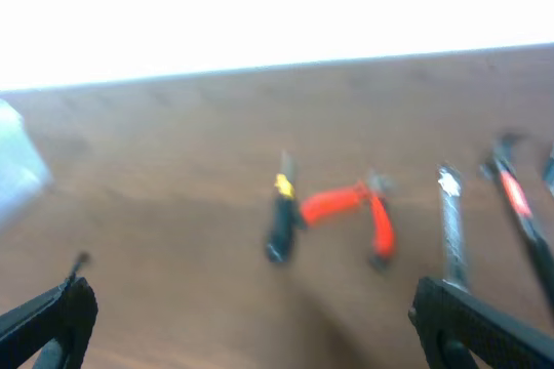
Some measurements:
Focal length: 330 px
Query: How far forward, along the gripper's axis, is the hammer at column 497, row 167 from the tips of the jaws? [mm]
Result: Around 236 millimeters
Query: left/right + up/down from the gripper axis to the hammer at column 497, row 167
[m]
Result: 0.24 meters to the right, 0.05 meters down
